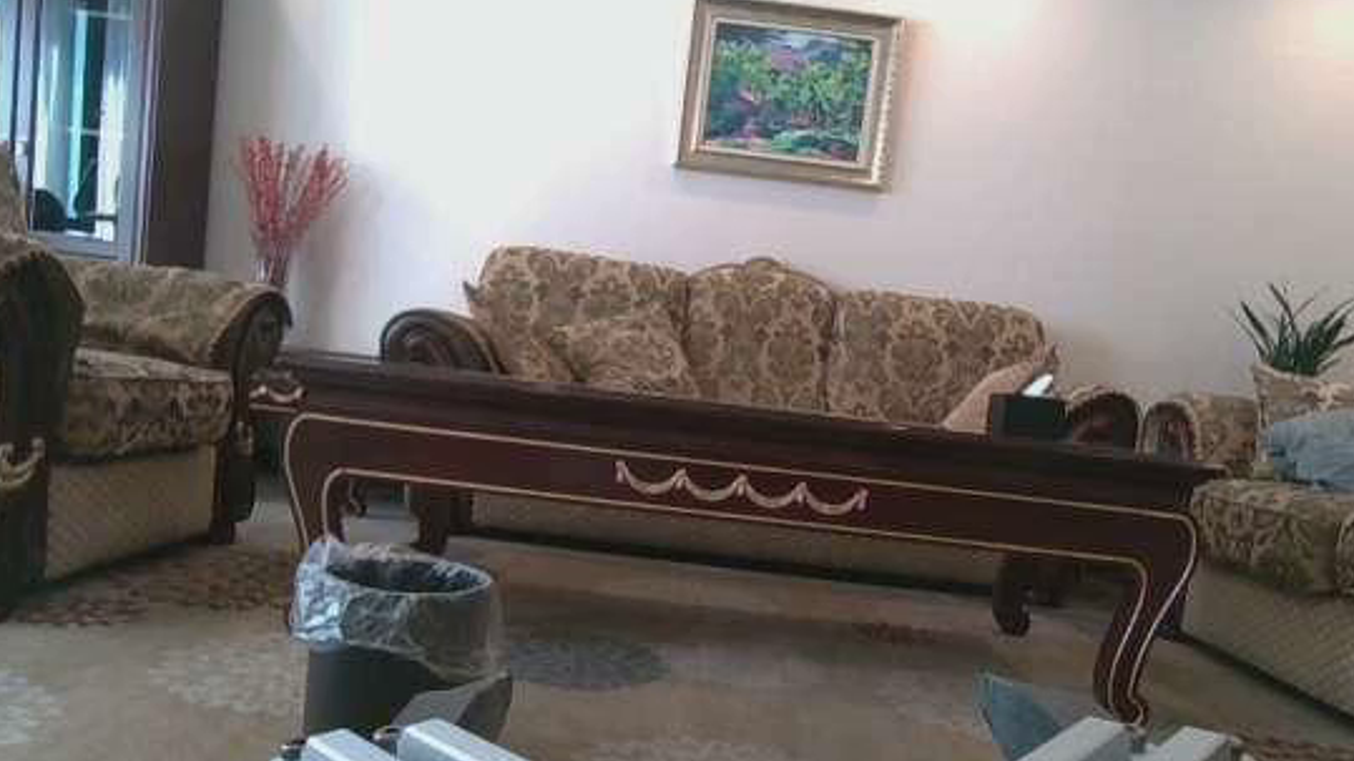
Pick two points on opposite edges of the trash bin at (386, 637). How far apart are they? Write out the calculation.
Actual size ~ 24.4 cm
Endpoints: (294, 636), (498, 639)
Apparent size = sqrt((498 - 294)**2 + (639 - 636)**2) = 204 px
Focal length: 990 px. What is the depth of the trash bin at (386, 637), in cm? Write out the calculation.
Distance from the camera = focal length * actual size / apparent size = 990 * 24.4 / 204 = 118.4 cm
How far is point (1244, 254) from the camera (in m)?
3.788
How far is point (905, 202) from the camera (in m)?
3.783
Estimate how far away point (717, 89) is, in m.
3.739
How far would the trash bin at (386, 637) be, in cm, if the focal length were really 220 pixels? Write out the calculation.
Distance from the camera = focal length * actual size / apparent size = 220 * 24.4 / 204 = 26.3 cm
